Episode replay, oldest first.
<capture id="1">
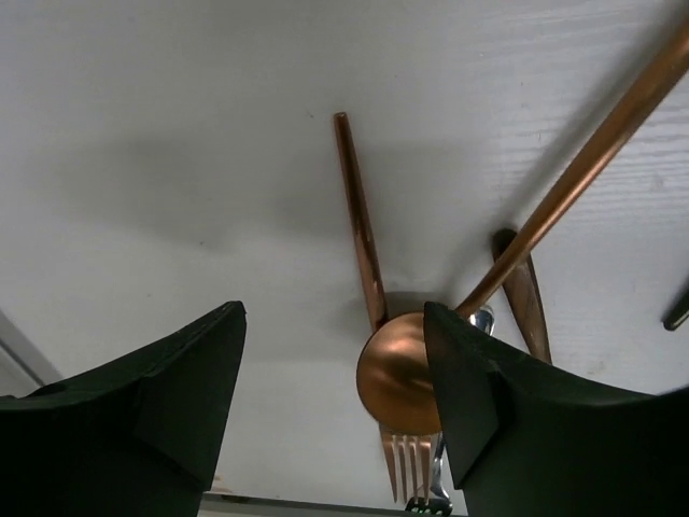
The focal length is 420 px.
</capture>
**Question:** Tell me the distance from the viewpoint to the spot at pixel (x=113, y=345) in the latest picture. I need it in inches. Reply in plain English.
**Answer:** In camera coordinates, the spot at pixel (x=113, y=345) in the latest picture has a depth of 8.6 inches.

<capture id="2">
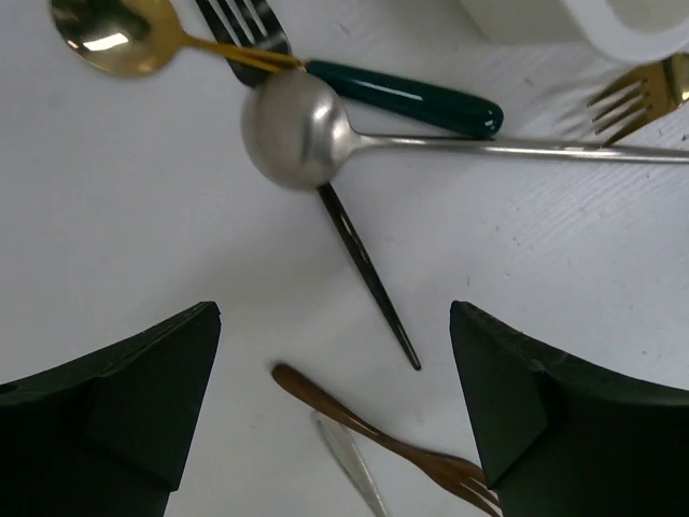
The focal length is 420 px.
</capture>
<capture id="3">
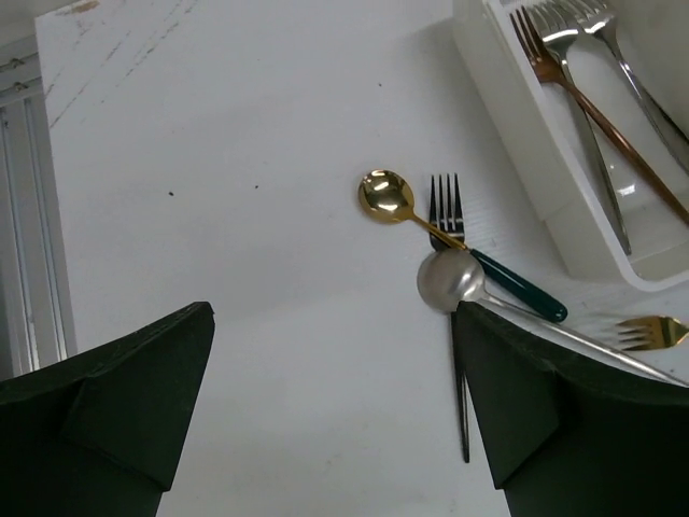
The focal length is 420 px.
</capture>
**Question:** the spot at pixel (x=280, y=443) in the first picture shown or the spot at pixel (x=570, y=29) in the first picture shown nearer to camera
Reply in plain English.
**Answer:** Between the spot at pixel (x=280, y=443) in the first picture shown and the spot at pixel (x=570, y=29) in the first picture shown, the one more in the foreground is the spot at pixel (x=570, y=29) in the first picture shown.

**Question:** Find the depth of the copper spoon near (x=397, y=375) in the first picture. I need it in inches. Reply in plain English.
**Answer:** From the lens, the copper spoon near (x=397, y=375) in the first picture is about 6.2 inches away.

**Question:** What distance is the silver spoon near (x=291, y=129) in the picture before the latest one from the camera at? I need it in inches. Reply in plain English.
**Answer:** The depth of the silver spoon near (x=291, y=129) in the picture before the latest one is 6.9 inches.

